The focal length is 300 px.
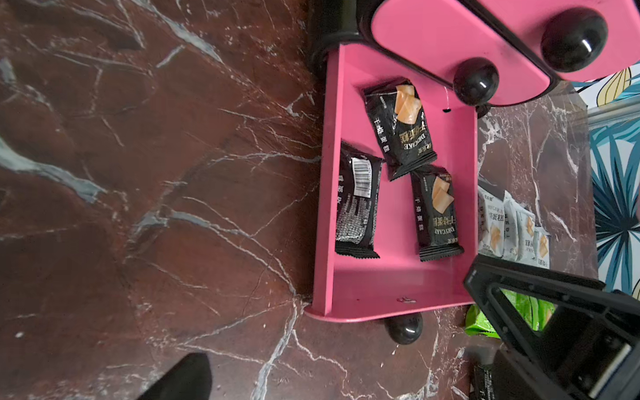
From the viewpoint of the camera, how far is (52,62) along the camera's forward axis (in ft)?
0.528

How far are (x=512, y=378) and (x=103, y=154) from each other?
0.657ft

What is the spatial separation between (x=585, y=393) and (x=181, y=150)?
239mm

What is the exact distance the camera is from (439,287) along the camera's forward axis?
0.274 metres

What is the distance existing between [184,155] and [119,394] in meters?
0.120

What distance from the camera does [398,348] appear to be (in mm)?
260

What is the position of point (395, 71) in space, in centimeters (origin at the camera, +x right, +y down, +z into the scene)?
(6.3, -9.9, 23.8)

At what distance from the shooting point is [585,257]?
0.550 m

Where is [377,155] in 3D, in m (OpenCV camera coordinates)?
(0.051, -0.036, 0.254)

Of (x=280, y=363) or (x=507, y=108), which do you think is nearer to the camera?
(x=280, y=363)

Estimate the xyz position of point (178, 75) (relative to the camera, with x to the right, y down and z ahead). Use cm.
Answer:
(-8.5, -7.1, 19.0)

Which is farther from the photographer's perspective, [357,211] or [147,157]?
[357,211]

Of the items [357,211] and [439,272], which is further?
[439,272]

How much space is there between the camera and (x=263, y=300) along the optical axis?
0.202 metres

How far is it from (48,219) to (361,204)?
0.167m

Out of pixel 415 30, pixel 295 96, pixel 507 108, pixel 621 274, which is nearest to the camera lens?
pixel 415 30

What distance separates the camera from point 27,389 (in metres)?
0.145

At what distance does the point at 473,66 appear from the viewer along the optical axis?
7.58 inches

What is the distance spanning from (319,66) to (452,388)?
312 millimetres

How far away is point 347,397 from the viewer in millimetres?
227

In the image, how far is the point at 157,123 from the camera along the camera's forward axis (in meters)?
0.182

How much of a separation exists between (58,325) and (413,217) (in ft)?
0.796

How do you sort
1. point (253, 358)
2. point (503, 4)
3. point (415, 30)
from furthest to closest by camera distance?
1. point (253, 358)
2. point (415, 30)
3. point (503, 4)
